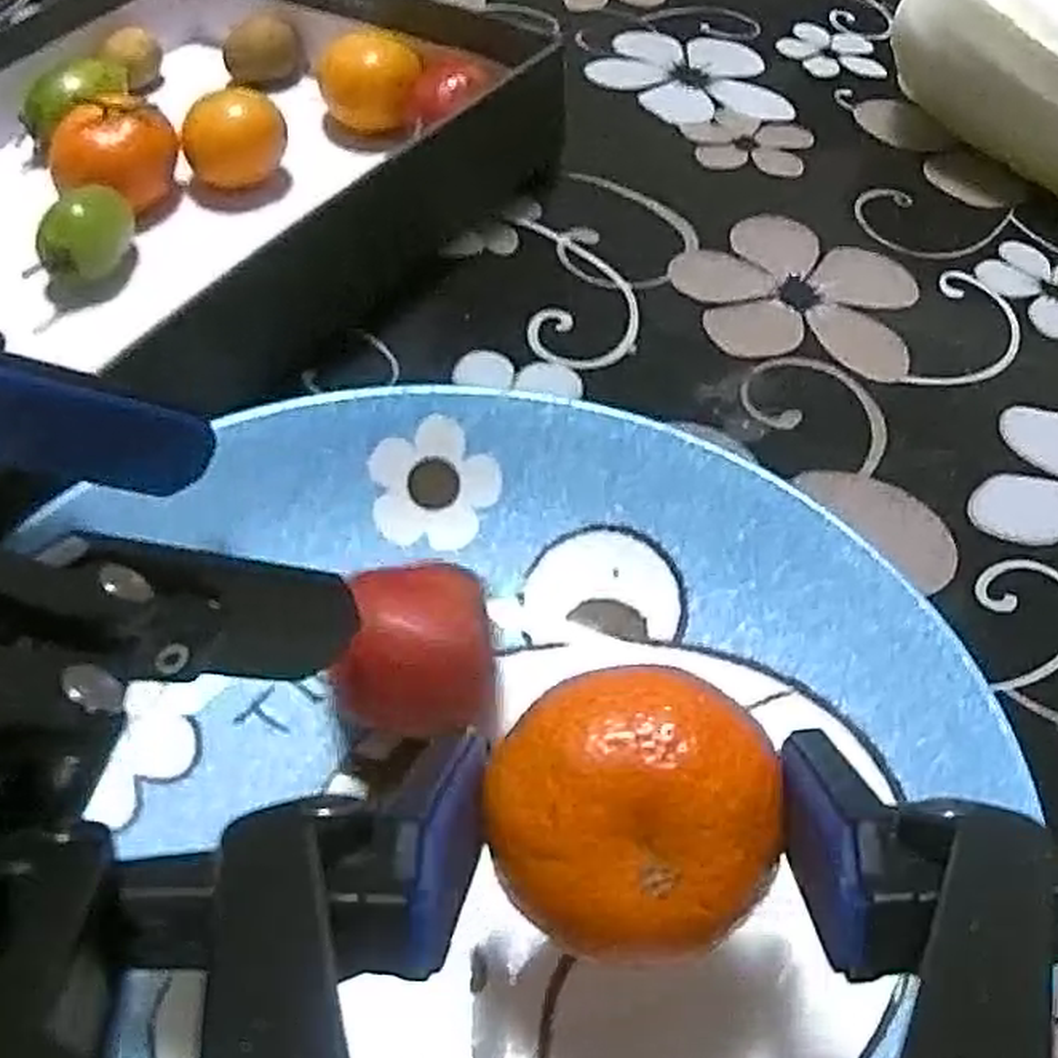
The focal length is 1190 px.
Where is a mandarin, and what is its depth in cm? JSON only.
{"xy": [638, 793], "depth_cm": 13.2}
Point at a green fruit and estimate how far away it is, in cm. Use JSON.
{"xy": [88, 230], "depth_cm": 29.4}
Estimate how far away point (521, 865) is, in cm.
13.5
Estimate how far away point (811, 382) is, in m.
0.308
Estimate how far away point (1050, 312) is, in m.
0.341
